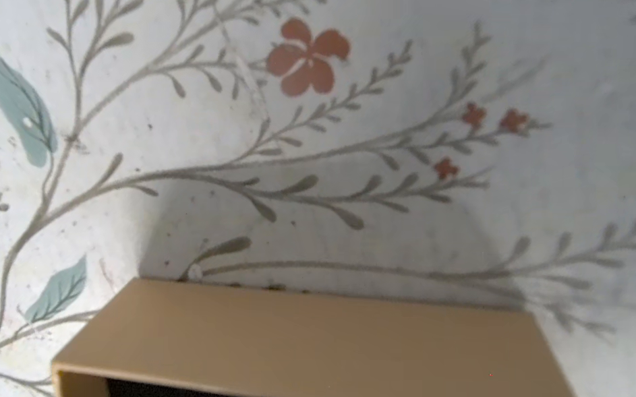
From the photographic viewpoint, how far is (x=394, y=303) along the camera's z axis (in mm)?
98

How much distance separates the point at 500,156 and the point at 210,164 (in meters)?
0.057

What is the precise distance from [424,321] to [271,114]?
49mm

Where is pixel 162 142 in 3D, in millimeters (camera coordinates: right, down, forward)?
(-35, -12, 96)

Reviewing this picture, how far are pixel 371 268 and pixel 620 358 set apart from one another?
1.91 inches

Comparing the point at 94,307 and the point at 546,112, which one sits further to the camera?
the point at 94,307

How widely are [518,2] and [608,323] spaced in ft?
0.191

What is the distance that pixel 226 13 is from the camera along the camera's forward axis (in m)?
0.087

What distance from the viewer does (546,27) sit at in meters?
0.082

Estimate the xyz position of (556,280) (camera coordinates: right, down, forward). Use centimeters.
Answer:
(4.4, 1.5, 9.4)

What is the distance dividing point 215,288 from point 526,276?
6.4 centimetres

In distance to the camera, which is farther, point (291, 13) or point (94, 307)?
point (94, 307)

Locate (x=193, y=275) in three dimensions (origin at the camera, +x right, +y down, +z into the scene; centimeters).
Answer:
(-3.0, 1.7, 10.5)

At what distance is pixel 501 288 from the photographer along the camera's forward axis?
0.096 meters

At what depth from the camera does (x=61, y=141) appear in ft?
0.326

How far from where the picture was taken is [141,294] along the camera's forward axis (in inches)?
3.97

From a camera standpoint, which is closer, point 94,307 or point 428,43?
point 428,43

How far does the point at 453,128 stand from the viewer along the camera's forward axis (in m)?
0.088

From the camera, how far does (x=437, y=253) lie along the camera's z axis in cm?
9.5

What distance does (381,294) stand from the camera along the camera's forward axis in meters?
0.100
